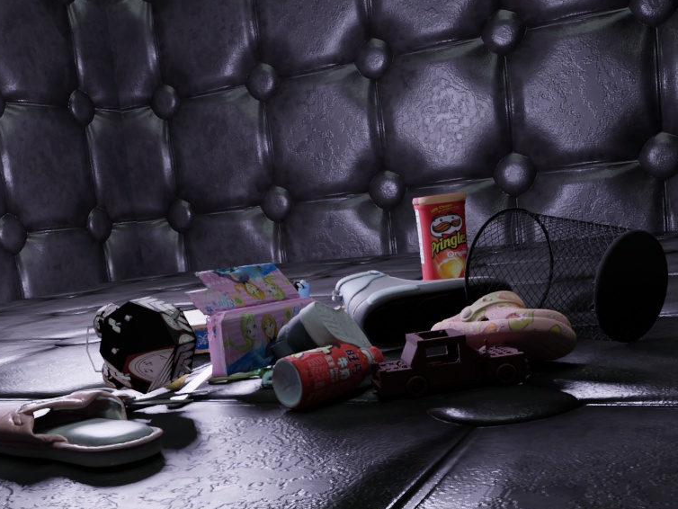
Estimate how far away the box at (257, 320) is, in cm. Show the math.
Opposite edges: (207, 331), (313, 299)
True size across the line of sight: about 15.1 cm
Size in the image = sqrt((313 - 207)^2 + (331 - 299)^2) = 111 px
Focal length: about 830 px
Distance = focal length * true size / size in the image = 830 * 15.1 / 111 = 112.9 cm
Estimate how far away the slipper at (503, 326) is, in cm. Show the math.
Opposite edges: (437, 322), (569, 353)
True size across the line of sight: about 16.8 cm
Size in the image = sqrt((569 - 437)^2 + (353 - 322)^2) = 136 px
Distance = focal length * true size / size in the image = 830 * 16.8 / 136 = 102.5 cm
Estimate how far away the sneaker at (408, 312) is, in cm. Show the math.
Opposite edges: (332, 291), (468, 305)
True size across the line of sight: about 21.0 cm
Size in the image = sqrt((468 - 332)^2 + (305 - 291)^2) = 137 px
Distance = focal length * true size / size in the image = 830 * 21.0 / 137 = 127.2 cm
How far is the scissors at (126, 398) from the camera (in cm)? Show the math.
Opposite edges: (62, 395), (205, 395)
True size across the line of sight: about 17.7 cm
Size in the image = 205 - 62 = 143 px
Distance = focal length * true size / size in the image = 830 * 17.7 / 143 = 102.7 cm
